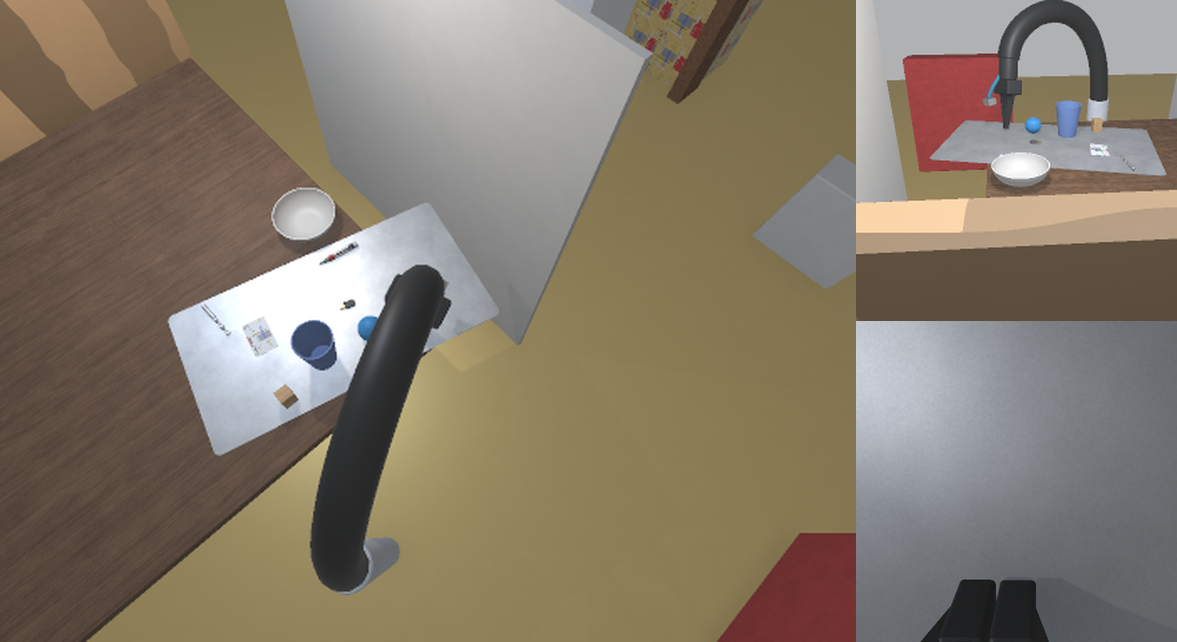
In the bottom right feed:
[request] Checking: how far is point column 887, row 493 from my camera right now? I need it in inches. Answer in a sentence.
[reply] Relative to the camera, point column 887, row 493 sits at a depth of 4.2in.
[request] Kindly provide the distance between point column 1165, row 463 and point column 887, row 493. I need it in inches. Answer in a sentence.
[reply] The 3D distance between point column 1165, row 463 and point column 887, row 493 comes to 2.9in.
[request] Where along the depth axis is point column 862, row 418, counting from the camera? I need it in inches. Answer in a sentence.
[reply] From the lens, point column 862, row 418 is about 4.2in away.
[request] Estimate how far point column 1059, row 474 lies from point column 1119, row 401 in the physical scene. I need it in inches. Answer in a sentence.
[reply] Measured point to point, point column 1119, row 401 and point column 1059, row 474 are 0.9in apart.
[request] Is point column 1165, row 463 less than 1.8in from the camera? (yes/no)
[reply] No
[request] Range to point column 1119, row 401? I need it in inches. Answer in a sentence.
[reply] From the viewpoint of this photo, point column 1119, row 401 is 3.4in away.
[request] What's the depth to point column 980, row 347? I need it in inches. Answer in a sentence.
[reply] Seen from the camera, point column 980, row 347 lies at a depth of 3.7in.
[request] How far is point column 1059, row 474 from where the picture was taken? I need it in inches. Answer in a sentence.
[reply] The image puts point column 1059, row 474 at a depth of 3.7in.
